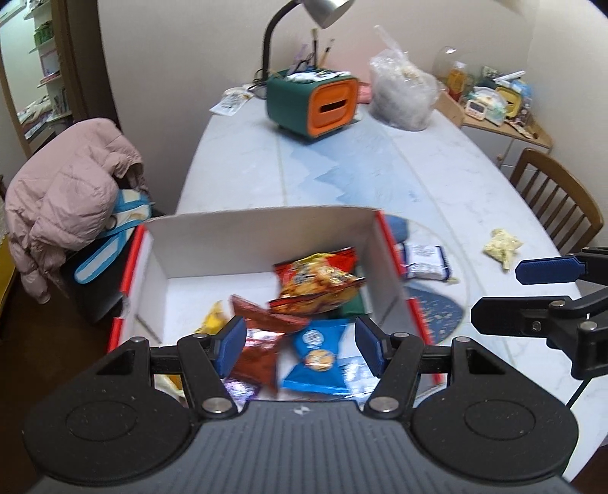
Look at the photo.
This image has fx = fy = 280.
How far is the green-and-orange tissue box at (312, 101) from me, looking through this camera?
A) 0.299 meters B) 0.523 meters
B) 0.523 meters
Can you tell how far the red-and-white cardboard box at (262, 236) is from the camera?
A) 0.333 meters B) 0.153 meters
A) 0.333 meters
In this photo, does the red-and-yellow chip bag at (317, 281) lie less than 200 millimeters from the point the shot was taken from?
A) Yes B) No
B) No
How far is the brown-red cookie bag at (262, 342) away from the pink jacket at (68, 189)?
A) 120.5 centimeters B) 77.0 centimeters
B) 77.0 centimeters
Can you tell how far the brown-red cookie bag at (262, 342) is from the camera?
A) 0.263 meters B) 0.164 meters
A) 0.263 meters
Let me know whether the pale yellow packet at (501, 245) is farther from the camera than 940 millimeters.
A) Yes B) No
B) No
